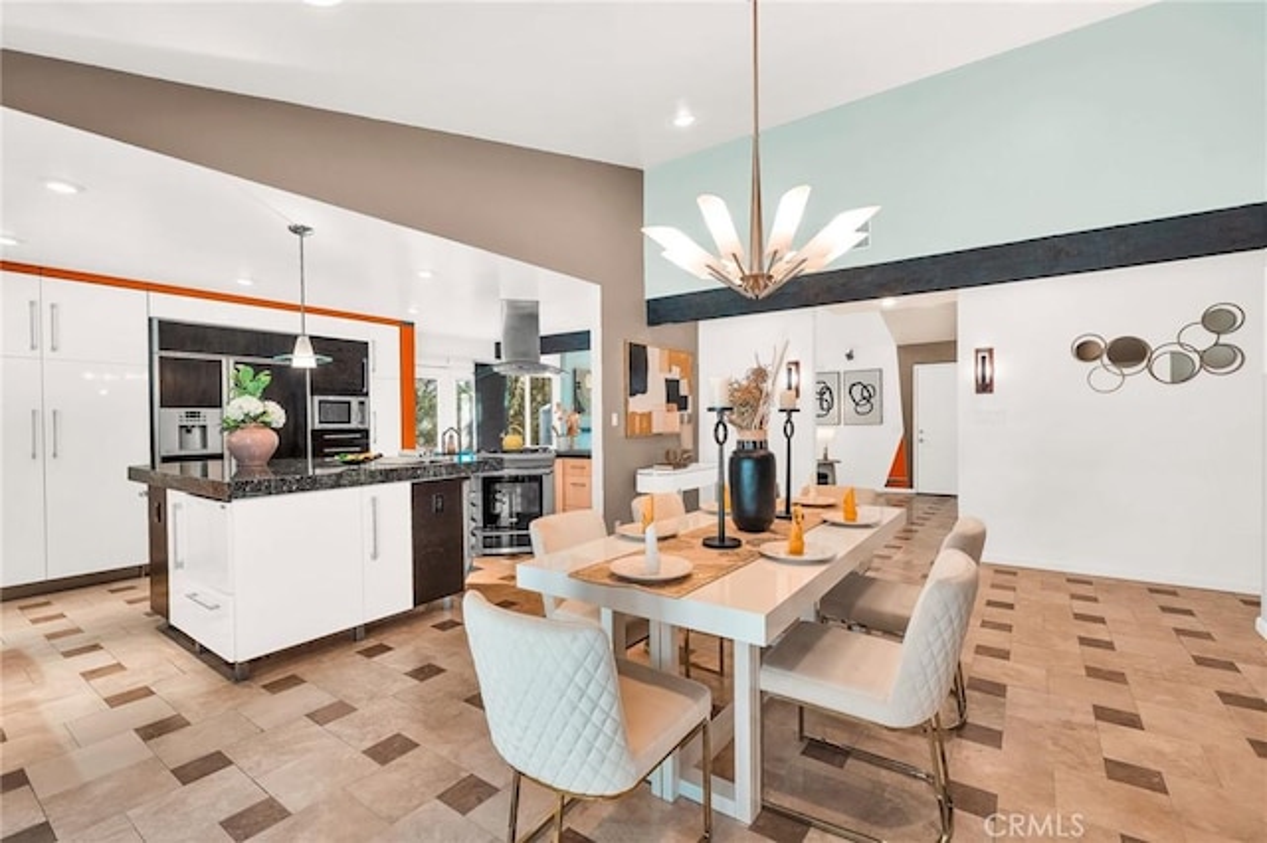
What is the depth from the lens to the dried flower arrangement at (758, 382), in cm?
215.0
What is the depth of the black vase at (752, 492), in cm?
220.7
